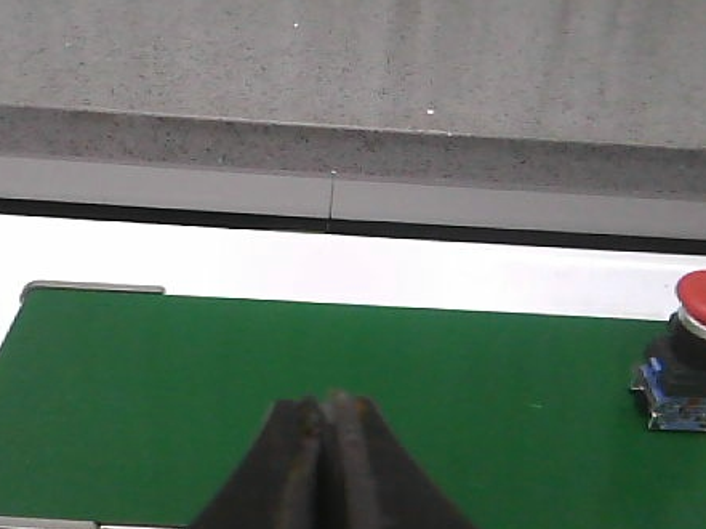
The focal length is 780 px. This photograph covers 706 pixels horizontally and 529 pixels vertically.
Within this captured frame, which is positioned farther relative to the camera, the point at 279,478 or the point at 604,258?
the point at 604,258

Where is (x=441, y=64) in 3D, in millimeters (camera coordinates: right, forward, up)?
(73, 659, 166)

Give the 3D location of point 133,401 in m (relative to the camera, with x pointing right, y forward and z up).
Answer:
(-0.106, 0.376, -0.066)

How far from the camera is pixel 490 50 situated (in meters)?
0.69

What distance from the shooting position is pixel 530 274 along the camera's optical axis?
596mm

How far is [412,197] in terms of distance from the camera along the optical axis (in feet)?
1.99

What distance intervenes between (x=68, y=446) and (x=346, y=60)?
1.354 feet

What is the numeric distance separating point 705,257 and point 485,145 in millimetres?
208

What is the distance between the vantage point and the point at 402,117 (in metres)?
0.58

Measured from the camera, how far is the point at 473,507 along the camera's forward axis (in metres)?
0.34

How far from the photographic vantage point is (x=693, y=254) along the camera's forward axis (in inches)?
25.07

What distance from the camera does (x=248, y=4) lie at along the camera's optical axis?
0.74m

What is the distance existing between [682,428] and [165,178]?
0.39 m

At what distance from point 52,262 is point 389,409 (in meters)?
0.30

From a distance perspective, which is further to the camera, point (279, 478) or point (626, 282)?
point (626, 282)

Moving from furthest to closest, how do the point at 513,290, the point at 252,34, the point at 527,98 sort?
1. the point at 252,34
2. the point at 527,98
3. the point at 513,290

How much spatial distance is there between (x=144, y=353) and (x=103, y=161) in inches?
9.09

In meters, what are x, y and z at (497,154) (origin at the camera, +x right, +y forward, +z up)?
(0.104, 0.575, 0.079)

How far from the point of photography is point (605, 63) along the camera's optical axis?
68.8 centimetres

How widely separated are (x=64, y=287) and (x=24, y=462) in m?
0.12

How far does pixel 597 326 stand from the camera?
0.45m

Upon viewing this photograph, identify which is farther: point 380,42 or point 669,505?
point 380,42

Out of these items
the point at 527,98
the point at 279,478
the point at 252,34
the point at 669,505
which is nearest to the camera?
the point at 279,478
